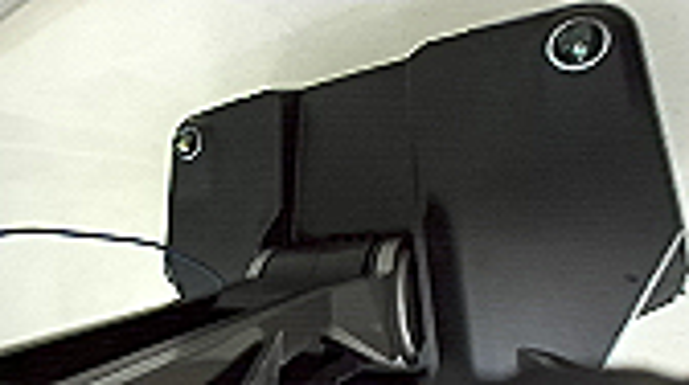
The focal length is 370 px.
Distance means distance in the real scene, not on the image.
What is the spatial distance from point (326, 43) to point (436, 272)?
23.92 inches

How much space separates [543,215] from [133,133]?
3.522 ft

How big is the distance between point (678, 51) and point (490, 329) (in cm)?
52.0

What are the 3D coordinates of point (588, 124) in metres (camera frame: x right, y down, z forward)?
(0.243, -0.068, 0.368)

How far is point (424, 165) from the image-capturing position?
42.1cm

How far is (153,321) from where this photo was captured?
0.789ft

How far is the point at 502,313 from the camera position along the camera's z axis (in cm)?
37.7

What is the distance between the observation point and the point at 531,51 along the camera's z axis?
0.394 meters

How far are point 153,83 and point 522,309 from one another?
105.7cm

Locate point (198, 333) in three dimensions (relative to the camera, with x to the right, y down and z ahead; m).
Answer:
(-0.073, 0.071, 0.186)

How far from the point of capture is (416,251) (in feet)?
1.239

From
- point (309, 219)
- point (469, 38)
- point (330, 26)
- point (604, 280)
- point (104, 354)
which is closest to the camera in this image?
point (104, 354)

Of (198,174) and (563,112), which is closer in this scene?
(563,112)

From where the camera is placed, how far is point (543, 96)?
38.6 cm

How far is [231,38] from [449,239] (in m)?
0.788

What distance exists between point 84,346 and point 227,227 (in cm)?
34.9

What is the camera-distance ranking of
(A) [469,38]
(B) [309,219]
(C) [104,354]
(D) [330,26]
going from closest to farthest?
(C) [104,354], (A) [469,38], (B) [309,219], (D) [330,26]

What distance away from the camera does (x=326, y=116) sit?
552 millimetres

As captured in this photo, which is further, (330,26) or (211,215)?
(330,26)

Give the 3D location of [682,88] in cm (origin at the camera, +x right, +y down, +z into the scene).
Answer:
(49.5, -15.4, 54.0)

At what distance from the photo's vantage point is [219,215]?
1.829 feet

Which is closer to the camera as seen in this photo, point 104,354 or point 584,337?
point 104,354

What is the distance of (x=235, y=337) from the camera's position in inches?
7.45
